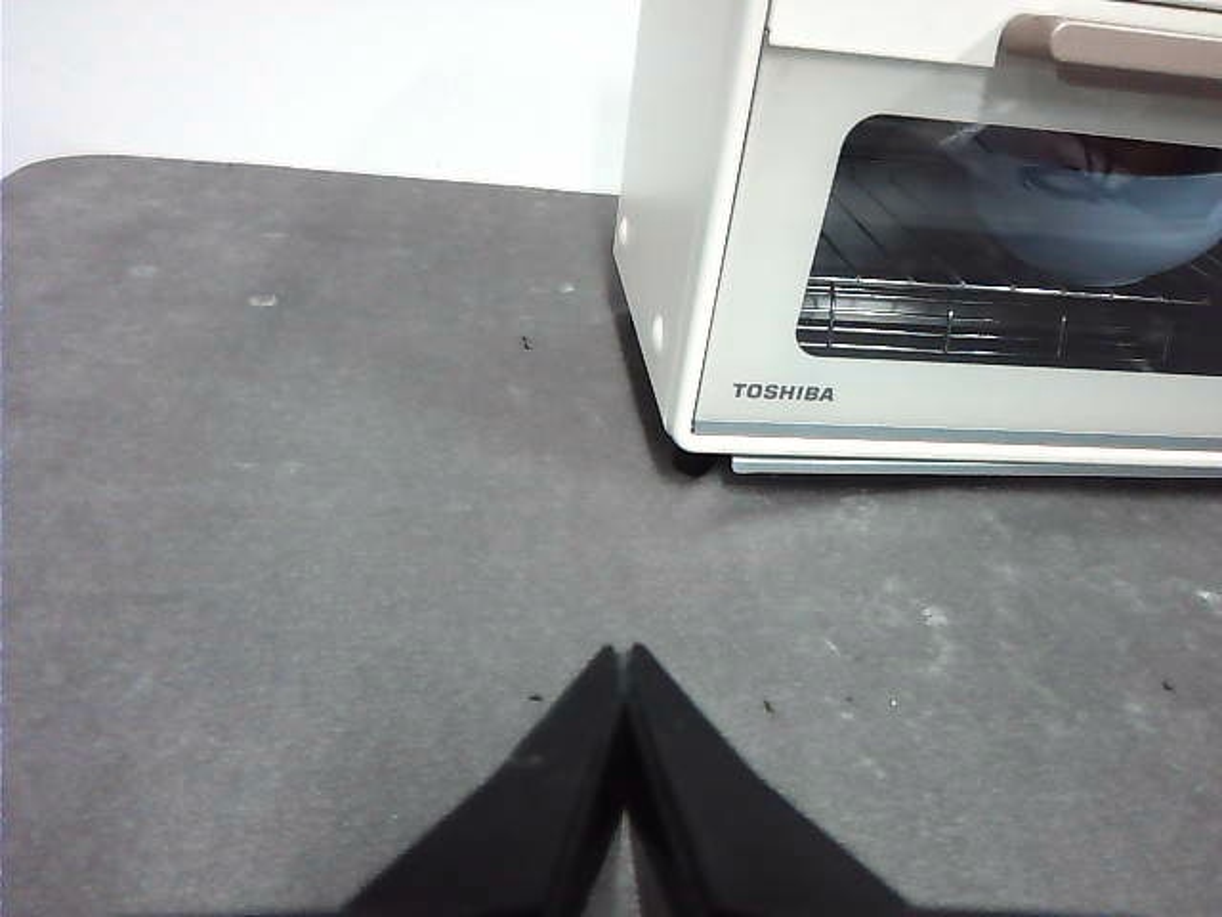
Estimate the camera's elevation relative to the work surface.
21.1 centimetres
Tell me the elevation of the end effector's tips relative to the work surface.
12.0 centimetres
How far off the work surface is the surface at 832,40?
18.0 centimetres
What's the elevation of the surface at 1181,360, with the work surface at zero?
7.5 centimetres
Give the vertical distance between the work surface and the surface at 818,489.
0.0 centimetres
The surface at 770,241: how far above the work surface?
11.5 centimetres
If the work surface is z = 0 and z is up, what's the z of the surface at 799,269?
10.5 centimetres
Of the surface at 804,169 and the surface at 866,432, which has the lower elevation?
the surface at 866,432
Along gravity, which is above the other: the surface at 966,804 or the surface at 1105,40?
the surface at 1105,40
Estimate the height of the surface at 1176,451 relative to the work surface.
3.3 centimetres
